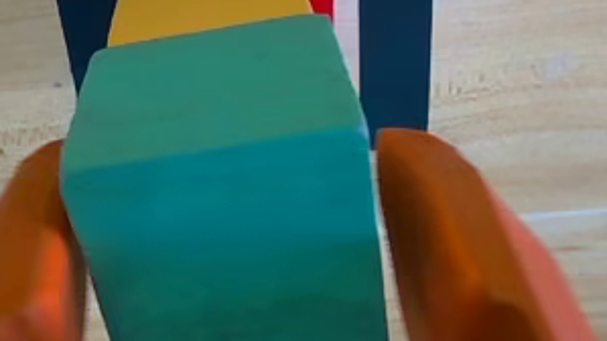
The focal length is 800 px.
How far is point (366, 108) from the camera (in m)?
0.232
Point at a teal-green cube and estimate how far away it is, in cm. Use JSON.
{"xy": [218, 185], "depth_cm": 10.6}
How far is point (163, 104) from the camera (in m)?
0.114
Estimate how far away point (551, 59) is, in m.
0.223
